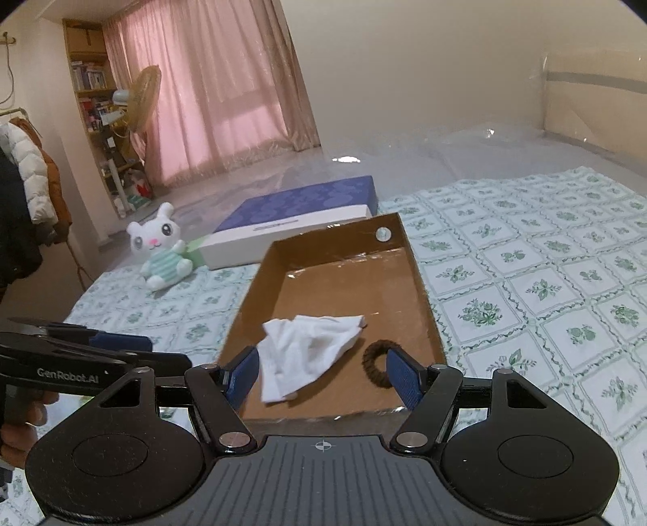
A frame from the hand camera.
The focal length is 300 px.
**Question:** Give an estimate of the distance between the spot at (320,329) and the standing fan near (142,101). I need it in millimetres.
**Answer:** About 1793 millimetres apart.

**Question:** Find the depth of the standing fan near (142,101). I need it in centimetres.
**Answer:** About 130.1 centimetres.

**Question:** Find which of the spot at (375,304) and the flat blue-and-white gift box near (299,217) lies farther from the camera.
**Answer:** That would be the flat blue-and-white gift box near (299,217).

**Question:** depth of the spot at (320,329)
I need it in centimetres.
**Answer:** Somewhere near 33.0 centimetres.

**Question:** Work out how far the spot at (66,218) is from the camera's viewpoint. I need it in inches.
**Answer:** About 39.4 inches from the camera.

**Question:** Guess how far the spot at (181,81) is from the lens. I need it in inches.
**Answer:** Its depth is about 64.4 inches.

